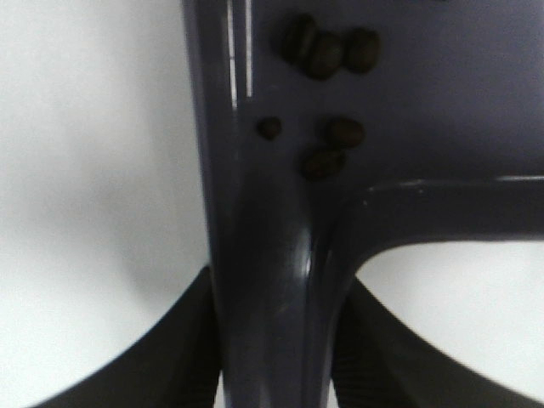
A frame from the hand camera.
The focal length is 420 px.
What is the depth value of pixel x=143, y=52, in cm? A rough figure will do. 10
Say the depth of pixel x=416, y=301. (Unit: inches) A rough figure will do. 6
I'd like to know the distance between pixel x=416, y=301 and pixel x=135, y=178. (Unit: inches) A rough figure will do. 4
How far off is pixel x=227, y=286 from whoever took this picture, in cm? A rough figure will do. 14
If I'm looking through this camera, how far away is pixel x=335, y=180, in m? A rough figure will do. 0.12
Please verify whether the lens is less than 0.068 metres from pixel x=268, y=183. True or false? false
